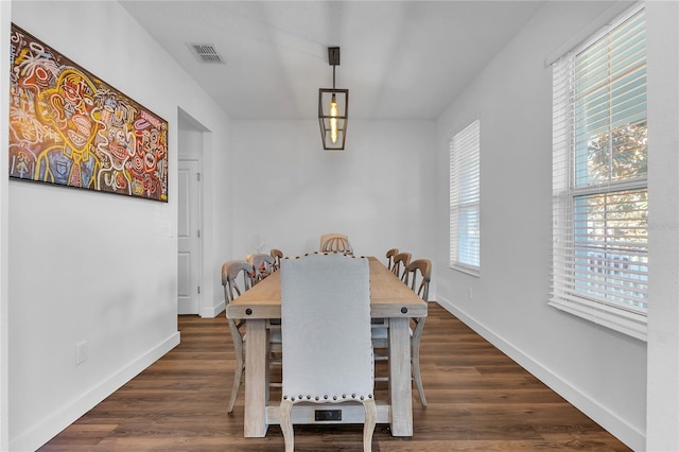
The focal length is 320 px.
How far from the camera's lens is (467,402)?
2029 mm

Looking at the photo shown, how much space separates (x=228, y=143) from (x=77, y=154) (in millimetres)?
2854

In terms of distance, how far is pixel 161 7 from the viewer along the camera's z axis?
2.35 metres

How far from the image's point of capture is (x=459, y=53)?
2.98 meters

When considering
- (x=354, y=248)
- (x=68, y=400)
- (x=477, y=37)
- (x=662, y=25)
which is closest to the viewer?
(x=662, y=25)

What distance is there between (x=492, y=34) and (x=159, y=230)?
330cm

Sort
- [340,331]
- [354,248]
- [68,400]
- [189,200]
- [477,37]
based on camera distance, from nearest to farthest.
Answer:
[340,331] < [68,400] < [477,37] < [189,200] < [354,248]

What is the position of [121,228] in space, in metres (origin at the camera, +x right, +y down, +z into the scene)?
(-1.58, 0.02, 2.31)

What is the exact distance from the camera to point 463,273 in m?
3.90

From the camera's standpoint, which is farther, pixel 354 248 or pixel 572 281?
pixel 354 248

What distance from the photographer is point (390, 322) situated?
1717 millimetres

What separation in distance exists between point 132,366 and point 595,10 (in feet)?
12.8

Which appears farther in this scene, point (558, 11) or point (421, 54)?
point (421, 54)

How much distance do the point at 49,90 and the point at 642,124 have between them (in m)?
3.11

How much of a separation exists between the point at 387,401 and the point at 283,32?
2793 mm

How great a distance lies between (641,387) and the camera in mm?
1581

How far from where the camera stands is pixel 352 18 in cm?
243

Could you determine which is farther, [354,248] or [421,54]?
[354,248]

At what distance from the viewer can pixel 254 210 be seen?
4770 millimetres

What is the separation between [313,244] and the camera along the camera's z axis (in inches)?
187

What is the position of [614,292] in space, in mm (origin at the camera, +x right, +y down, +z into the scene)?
(1536, 370, 1784)

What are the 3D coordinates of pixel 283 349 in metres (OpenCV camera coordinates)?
(-0.25, 0.56, 1.45)

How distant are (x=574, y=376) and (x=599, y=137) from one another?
148 centimetres
